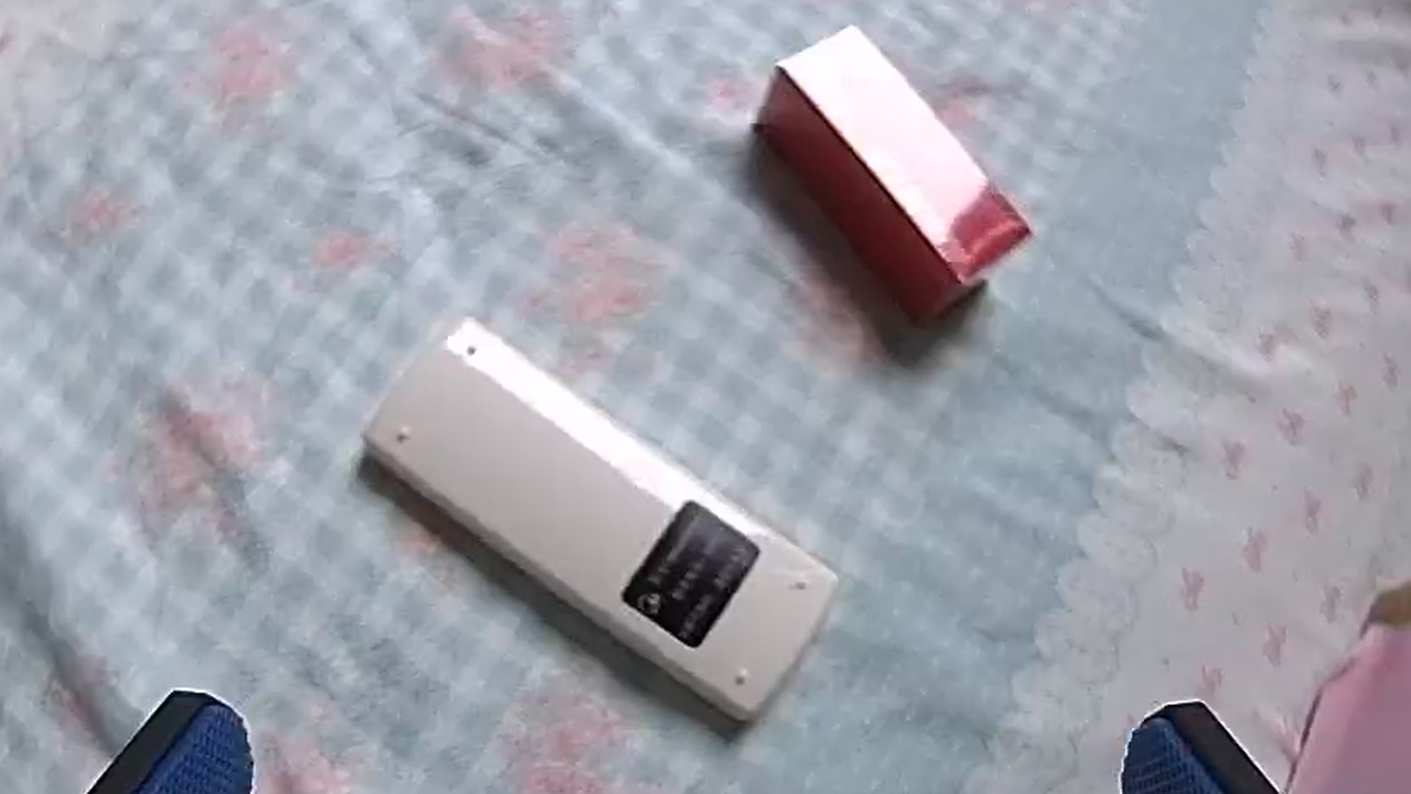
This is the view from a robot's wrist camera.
1. Verify: width of the white case > 4 inches?
no
2. depth from camera for the white case
(in inches) Leave out the unit.
12.9
3. The length of the white case is what in inches? Leave out the unit.
6.1
